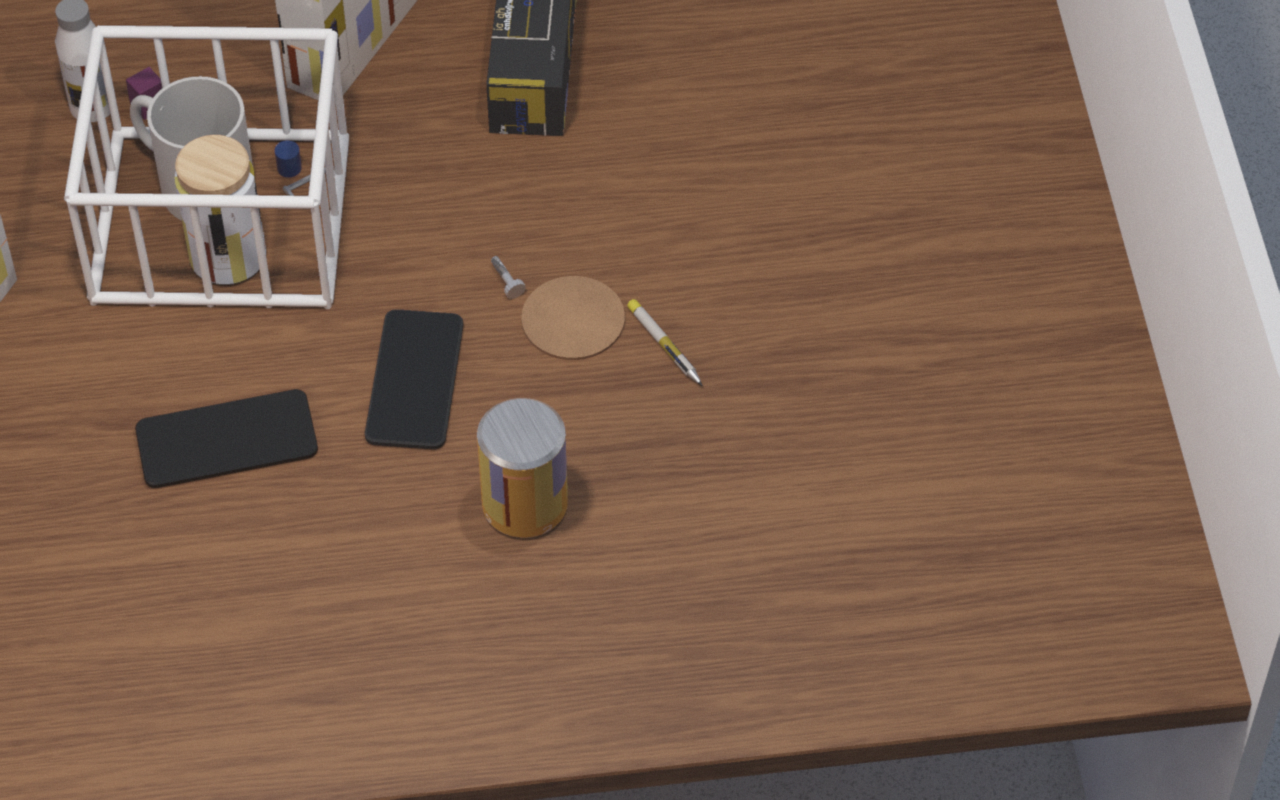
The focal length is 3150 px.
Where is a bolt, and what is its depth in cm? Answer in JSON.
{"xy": [512, 284], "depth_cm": 284.6}
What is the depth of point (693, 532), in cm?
270.9
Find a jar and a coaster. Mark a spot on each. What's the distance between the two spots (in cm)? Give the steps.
Jar: pixel (219, 225), depth ≈ 279.6 cm
Coaster: pixel (573, 318), depth ≈ 284.2 cm
Offset across the image ≈ 32.3 cm
Depth offset = 284.2 − 279.6 = 4.6 cm
Total distance = √(offset across the image² + depth offset²) = √(32.3² + 4.6²) = 32.6 cm
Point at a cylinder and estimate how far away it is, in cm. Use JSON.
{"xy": [288, 159], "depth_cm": 292.5}
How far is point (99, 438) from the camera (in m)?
2.769
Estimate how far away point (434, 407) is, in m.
2.778
